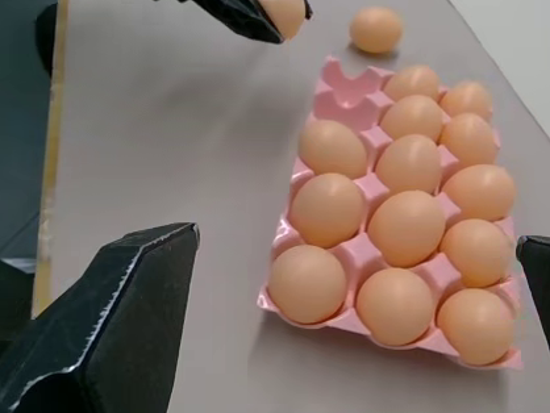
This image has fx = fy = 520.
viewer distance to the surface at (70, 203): 317 mm
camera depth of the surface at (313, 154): 312 mm
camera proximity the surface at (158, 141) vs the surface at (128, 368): the surface at (128, 368)
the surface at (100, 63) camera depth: 408 mm
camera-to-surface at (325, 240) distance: 286 mm
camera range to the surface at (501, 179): 315 mm
